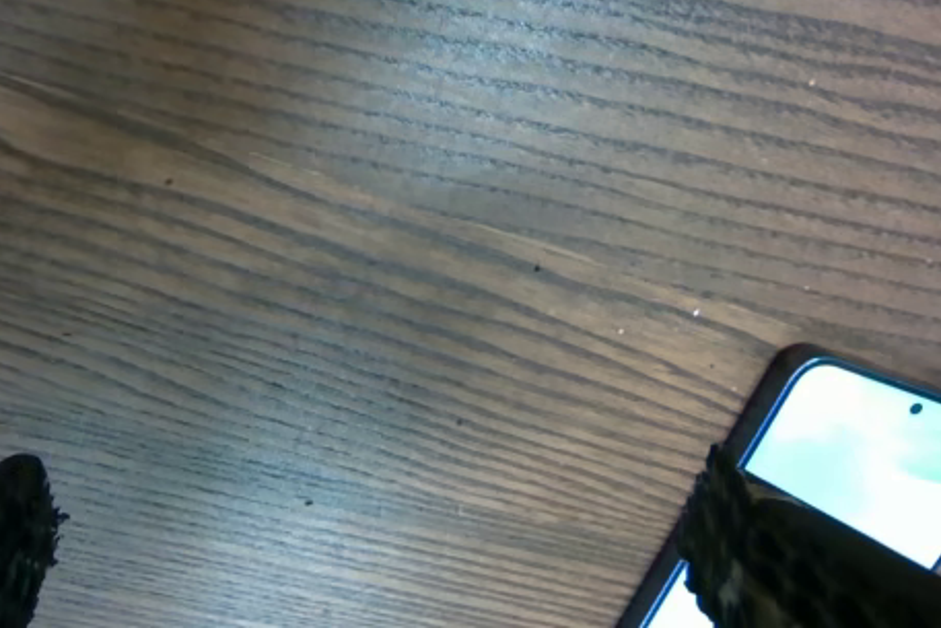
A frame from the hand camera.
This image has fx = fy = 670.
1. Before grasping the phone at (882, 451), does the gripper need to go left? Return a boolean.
False
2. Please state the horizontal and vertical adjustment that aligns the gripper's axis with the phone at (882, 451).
Right by 133 mm; down by 51 mm.
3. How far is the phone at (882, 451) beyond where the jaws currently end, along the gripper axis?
65 mm.
